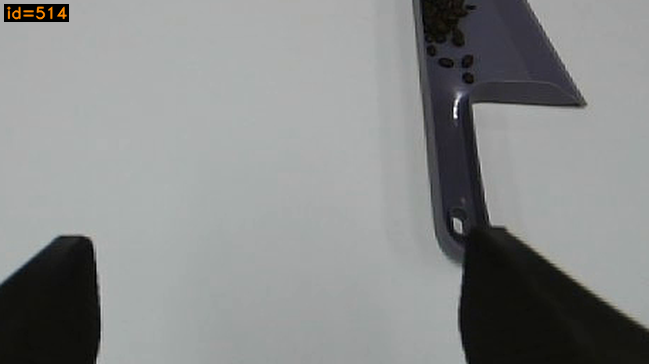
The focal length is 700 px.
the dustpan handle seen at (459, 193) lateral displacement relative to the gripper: 11.9 cm right
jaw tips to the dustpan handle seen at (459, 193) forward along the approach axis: 28.2 cm
